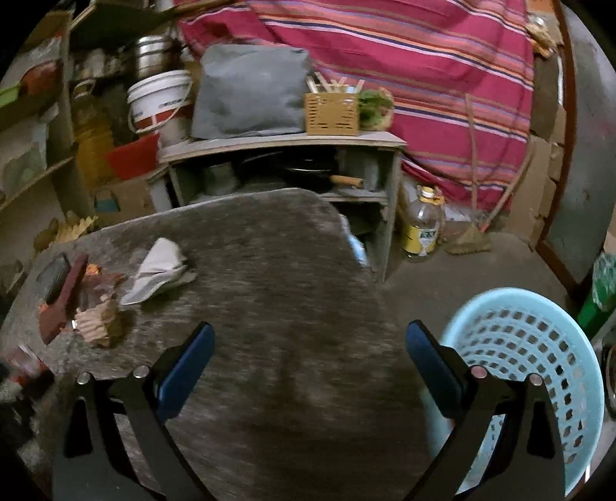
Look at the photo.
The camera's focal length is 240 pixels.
[request] How far back from the lens is the spot at pixel column 437, row 246?
[reply] 109.1 centimeters.
[request] Can you tell how far the spot at pixel column 400, row 277 is from the camera?
[reply] 94.7 centimeters.
[request] Work out how far the spot at pixel column 385, row 86 is from the spot at pixel column 471, row 201.
[reply] 75.9 centimeters.
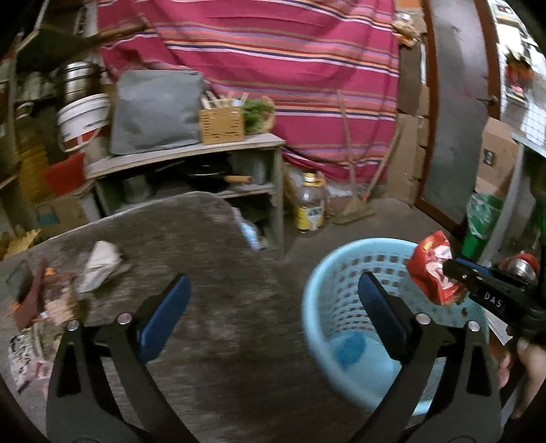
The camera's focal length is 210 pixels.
[request] How far back from the lens is the spot at pixel column 117, row 350?
[reply] 4.4 centimeters.
[request] Can you tell how far the spot at pixel column 322, row 269 is from the camera?
[reply] 23.8 centimeters.
[request] Work out how far the spot at pixel column 117, row 350 is from the spot at pixel column 357, row 304.
[reply] 37.2 centimeters.
